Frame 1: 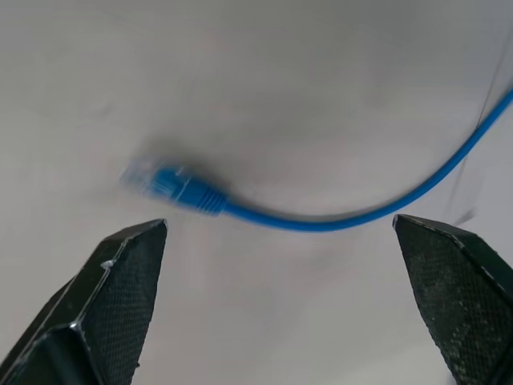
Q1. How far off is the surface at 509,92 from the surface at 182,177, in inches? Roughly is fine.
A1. Approx. 8 inches

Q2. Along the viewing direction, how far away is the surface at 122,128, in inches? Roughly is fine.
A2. Approx. 4 inches

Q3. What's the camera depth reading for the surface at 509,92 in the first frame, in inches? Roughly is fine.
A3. Approx. 7 inches

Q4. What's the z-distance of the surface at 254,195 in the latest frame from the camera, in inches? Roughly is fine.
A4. Approx. 6 inches

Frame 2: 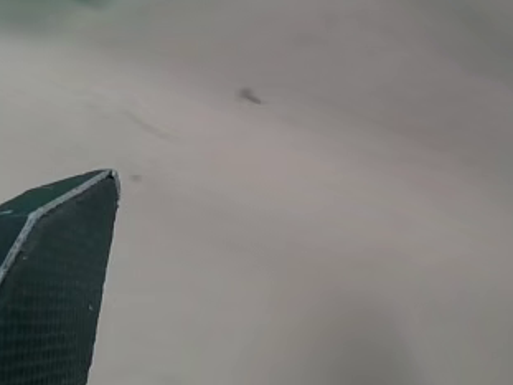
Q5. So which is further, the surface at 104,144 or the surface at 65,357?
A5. The surface at 104,144

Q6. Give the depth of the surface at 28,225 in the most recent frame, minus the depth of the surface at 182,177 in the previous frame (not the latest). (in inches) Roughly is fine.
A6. -2 inches

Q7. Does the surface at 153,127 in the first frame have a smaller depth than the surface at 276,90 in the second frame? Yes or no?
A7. Yes

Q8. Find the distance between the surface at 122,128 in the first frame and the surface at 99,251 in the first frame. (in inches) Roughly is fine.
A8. Approx. 2 inches

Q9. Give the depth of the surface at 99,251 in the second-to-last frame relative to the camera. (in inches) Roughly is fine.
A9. Approx. 3 inches

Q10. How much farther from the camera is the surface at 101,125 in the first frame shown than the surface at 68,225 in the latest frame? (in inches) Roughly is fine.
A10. 1 inch

